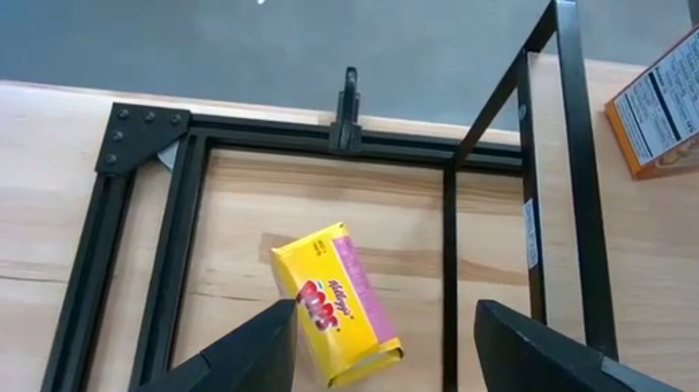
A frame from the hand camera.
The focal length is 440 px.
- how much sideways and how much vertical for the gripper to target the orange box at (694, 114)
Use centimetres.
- 13 cm right and 5 cm up
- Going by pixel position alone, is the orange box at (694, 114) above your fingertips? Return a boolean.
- True
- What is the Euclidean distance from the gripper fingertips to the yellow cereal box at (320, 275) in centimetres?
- 11 cm
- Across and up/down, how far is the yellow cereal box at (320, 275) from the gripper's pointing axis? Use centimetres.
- 3 cm left and 3 cm down
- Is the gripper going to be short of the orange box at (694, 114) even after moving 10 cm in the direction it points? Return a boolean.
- False
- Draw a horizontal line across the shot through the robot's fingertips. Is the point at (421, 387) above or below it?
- Below
